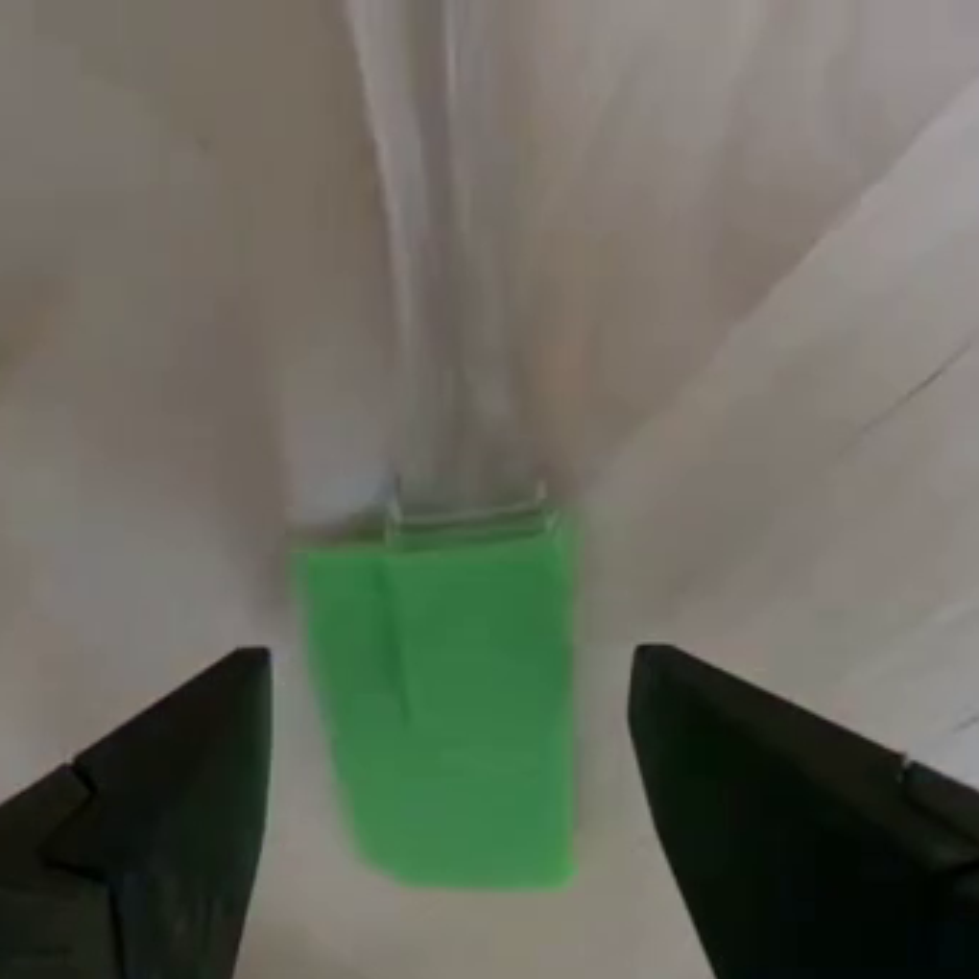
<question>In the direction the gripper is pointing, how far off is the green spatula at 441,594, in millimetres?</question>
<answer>21</answer>
